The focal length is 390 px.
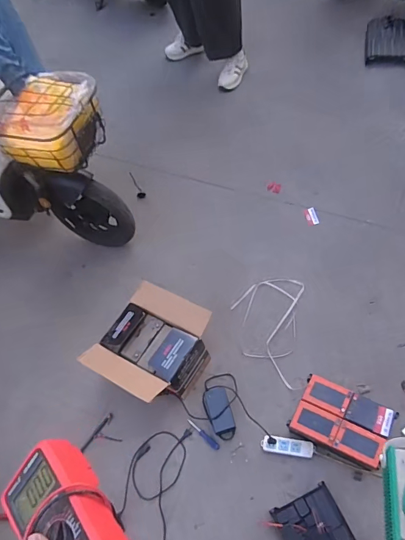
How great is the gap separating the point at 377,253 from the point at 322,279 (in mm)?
256

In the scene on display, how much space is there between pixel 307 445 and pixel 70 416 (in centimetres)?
90.6

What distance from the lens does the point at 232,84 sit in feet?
8.060

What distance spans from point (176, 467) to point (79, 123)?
1.186m

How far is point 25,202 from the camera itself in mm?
1869

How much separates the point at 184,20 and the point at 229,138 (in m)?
0.875

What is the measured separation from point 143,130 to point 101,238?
2.276 feet

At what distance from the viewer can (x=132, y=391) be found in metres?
1.336

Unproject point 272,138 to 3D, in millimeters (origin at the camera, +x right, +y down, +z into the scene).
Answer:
(351, -617, 1960)

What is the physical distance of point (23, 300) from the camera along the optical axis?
189.9cm

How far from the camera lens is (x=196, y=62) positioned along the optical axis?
8.665ft

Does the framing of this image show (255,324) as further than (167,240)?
No

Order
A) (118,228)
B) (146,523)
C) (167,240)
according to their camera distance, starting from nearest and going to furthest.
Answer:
1. (146,523)
2. (118,228)
3. (167,240)

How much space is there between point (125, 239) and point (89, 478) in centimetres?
149.2

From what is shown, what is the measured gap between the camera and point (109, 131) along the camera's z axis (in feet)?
7.443

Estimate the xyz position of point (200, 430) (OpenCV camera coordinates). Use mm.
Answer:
(-6, 591, 1370)

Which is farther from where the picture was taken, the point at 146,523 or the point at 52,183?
the point at 52,183

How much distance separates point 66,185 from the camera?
1643 mm

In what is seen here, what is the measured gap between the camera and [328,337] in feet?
4.851

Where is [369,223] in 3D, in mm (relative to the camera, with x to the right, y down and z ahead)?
(766, -207, 1737)

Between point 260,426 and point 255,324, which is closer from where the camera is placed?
point 260,426

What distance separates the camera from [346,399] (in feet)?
4.083

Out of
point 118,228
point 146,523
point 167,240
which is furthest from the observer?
point 167,240
